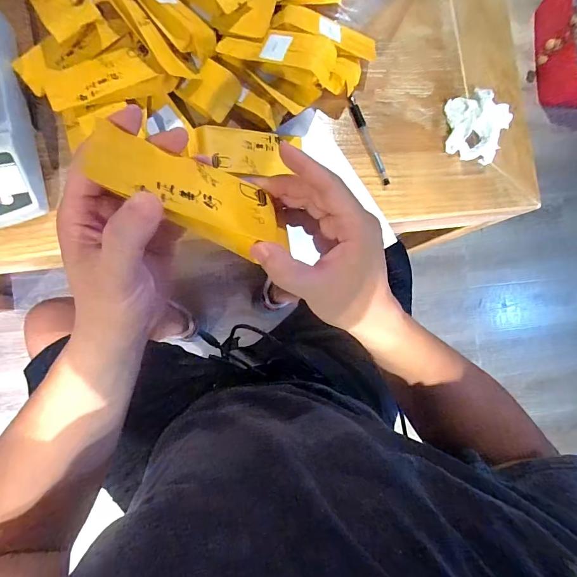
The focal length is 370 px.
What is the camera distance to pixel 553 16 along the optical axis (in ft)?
4.42

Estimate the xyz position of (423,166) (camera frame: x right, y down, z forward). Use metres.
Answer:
(0.187, -0.169, 0.506)

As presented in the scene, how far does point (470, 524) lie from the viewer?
0.691 feet

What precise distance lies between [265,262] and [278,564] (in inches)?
6.75

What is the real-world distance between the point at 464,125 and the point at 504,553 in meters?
0.49

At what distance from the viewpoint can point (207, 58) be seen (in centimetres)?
44.0

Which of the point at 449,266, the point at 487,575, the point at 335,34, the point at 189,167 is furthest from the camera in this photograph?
the point at 449,266

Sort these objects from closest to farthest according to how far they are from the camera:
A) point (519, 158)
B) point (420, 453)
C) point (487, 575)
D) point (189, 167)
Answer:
point (487, 575) < point (189, 167) < point (420, 453) < point (519, 158)

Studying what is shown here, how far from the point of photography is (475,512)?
0.22 meters

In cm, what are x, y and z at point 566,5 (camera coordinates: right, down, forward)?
(98.1, -99.8, 129.0)

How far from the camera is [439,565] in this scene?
0.18 metres

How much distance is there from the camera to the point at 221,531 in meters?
0.22

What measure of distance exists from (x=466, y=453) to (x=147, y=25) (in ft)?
1.74

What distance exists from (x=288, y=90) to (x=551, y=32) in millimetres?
1502

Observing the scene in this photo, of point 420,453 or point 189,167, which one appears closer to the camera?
point 189,167

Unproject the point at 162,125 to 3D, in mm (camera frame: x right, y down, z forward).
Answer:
(-153, -198, 443)

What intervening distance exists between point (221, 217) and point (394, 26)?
0.46m

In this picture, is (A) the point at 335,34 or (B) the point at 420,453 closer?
(B) the point at 420,453

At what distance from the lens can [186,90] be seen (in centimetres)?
44.3

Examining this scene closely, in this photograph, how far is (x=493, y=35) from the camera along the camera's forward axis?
0.54 metres

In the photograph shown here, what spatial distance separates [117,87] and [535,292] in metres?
1.58

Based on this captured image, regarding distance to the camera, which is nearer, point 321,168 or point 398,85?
point 321,168

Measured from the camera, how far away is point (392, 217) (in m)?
0.50
